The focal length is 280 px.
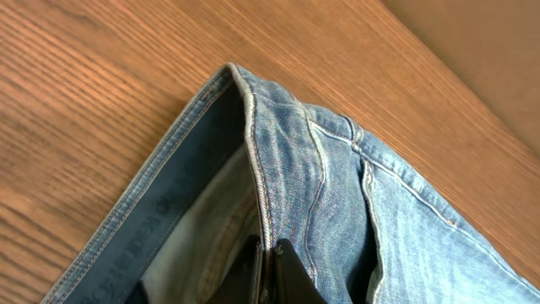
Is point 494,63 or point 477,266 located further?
point 494,63

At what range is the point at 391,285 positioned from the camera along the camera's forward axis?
0.240 metres

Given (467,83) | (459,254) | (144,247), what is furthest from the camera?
(467,83)

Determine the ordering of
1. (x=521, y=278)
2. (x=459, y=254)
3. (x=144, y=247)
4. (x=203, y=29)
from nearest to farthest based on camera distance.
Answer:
(x=144, y=247) < (x=203, y=29) < (x=459, y=254) < (x=521, y=278)

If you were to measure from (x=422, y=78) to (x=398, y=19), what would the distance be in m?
0.079

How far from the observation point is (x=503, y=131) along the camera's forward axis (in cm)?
37.0

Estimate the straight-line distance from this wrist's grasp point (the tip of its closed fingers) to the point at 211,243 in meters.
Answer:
0.090

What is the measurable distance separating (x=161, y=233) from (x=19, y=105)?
0.400ft

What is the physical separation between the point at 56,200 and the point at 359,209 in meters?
0.216

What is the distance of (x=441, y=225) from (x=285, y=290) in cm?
27.8

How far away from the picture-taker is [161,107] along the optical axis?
0.207 m

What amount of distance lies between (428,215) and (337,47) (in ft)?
0.637

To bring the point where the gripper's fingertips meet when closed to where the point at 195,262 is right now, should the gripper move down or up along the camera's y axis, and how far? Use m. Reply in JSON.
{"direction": "down", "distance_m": 0.036}

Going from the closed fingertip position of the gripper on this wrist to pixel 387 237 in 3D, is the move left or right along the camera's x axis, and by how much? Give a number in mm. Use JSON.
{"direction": "right", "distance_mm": 105}

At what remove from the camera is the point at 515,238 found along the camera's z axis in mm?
329

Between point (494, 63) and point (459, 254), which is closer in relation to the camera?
point (459, 254)

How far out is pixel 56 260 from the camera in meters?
0.164

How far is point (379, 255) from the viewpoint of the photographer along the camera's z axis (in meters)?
0.236

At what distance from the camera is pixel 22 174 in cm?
16.7

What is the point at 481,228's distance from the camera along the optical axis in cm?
31.0

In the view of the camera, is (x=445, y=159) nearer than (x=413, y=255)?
No

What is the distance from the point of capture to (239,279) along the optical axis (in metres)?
0.064

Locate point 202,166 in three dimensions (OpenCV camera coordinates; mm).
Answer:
(-44, 9, 179)

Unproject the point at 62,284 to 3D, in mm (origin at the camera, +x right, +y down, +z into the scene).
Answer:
(-122, 77, 160)

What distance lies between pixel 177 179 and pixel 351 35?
243 millimetres

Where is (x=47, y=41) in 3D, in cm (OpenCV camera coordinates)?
(-15.5, -7.7, 18.8)

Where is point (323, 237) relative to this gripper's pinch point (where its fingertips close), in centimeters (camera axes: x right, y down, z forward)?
(4.0, 3.0, 11.0)
